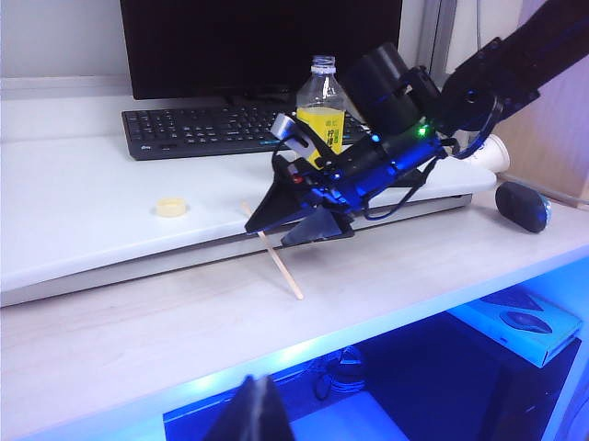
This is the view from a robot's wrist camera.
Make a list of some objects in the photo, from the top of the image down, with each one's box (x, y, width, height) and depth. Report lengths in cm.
- black computer monitor: [121, 0, 280, 99]; 72.8 cm
- black keyboard: [122, 104, 244, 56]; 74.7 cm
- white paper cup: [464, 134, 46, 39]; 75.6 cm
- blue mouse box: [448, 286, 135, 82]; 83.8 cm
- black computer mouse: [500, 311, 52, 23]; 85.7 cm

